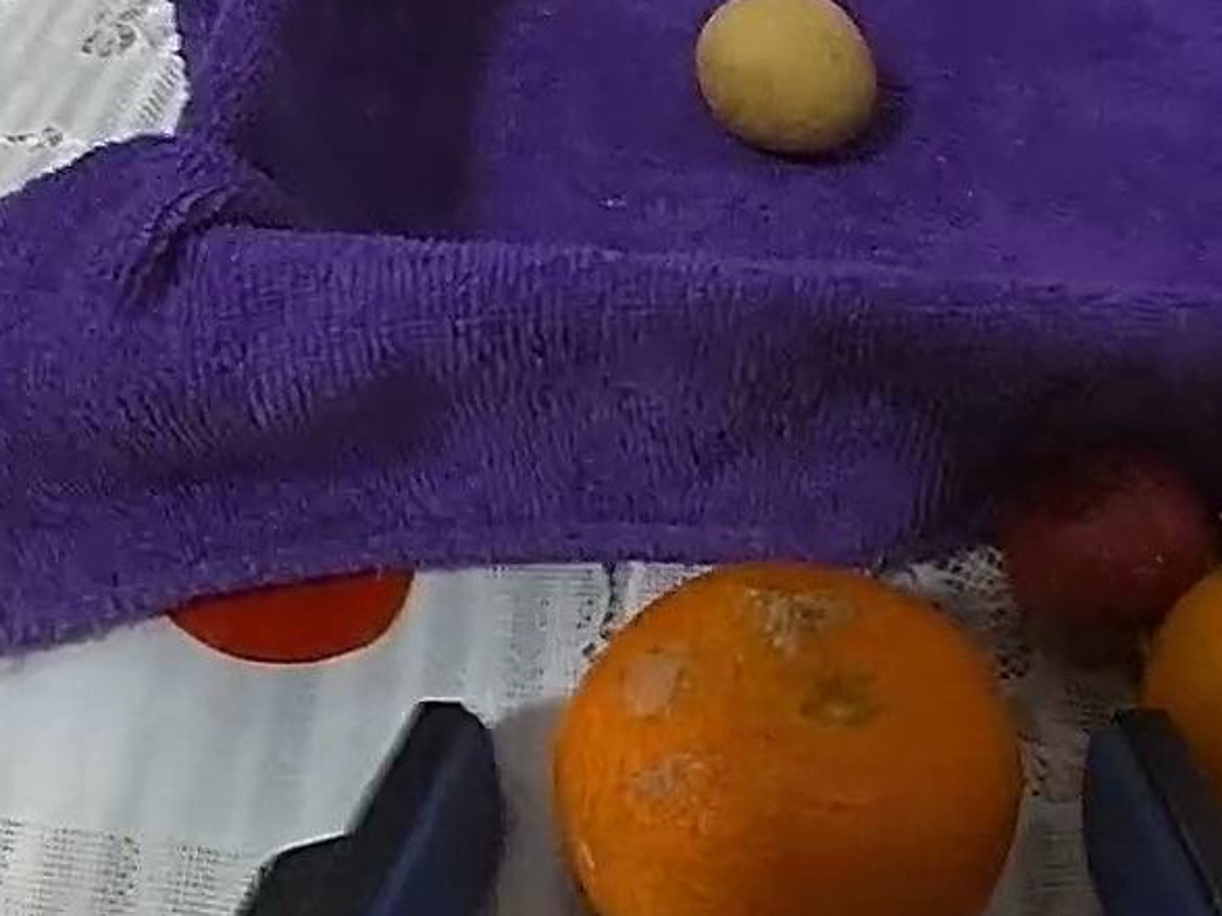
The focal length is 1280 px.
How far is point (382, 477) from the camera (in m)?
0.129
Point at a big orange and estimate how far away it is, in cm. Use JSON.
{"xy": [787, 783], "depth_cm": 9.9}
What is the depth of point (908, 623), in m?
0.111
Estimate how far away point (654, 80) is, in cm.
19.0
